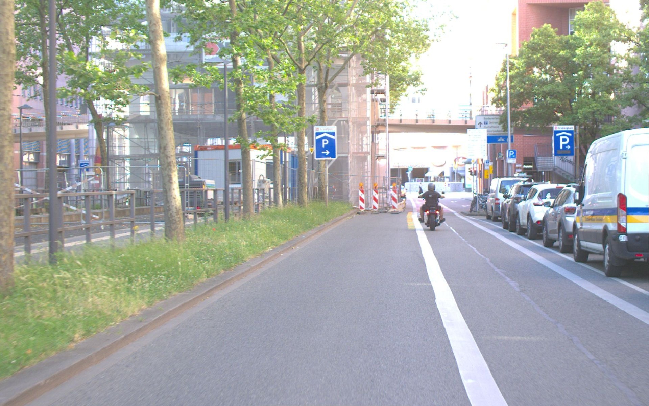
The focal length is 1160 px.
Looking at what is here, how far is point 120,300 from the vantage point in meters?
12.1

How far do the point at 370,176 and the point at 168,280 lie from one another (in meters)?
51.7

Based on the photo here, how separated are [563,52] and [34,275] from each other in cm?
4898

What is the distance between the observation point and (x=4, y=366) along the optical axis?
845cm

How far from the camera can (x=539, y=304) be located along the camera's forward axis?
14.8m

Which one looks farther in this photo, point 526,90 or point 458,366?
point 526,90

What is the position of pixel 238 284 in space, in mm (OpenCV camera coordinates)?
(-1230, 1239, 17008)

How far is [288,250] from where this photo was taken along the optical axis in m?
23.9

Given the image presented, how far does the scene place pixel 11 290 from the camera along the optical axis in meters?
12.2

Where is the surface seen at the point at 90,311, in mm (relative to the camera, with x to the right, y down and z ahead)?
(-2328, 1121, 11627)

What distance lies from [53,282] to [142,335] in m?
3.08

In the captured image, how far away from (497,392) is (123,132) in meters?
60.4

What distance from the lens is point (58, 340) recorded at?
9.73 m

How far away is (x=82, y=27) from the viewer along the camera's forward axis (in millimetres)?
60723

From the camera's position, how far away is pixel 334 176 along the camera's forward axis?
62153 mm

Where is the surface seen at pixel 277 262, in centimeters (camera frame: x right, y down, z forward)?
(-82, 117, 2139)

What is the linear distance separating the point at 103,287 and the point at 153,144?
6138 centimetres

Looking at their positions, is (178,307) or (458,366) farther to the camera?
(178,307)

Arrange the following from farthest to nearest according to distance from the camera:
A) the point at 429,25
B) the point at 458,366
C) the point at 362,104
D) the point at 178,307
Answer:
the point at 362,104 > the point at 429,25 > the point at 178,307 > the point at 458,366

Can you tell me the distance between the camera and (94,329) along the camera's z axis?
10.5 meters

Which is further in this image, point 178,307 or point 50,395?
point 178,307

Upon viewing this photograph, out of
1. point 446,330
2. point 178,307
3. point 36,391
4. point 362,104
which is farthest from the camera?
point 362,104

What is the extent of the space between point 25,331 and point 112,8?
4963 cm
